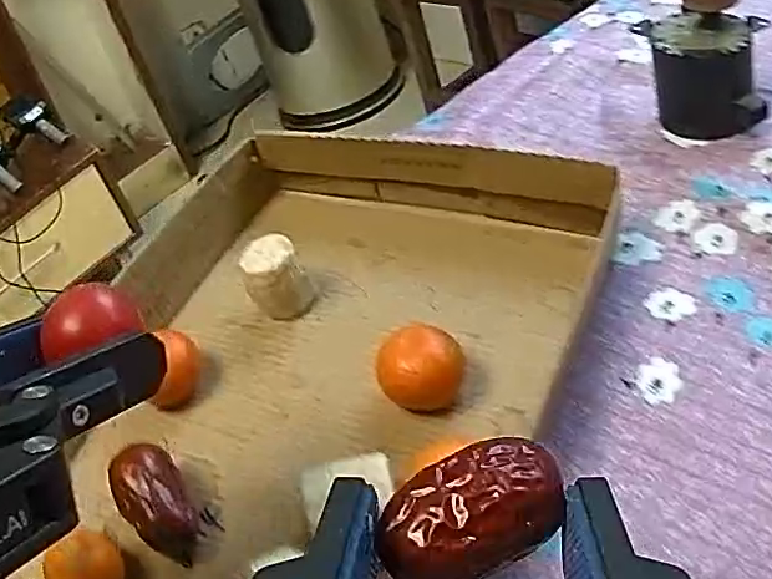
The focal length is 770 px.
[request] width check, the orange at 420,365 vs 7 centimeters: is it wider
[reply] nope
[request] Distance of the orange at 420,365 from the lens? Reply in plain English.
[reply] Close to 28.5 centimeters.
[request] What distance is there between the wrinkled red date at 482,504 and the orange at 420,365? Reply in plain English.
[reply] Estimated: 16.9 centimeters.
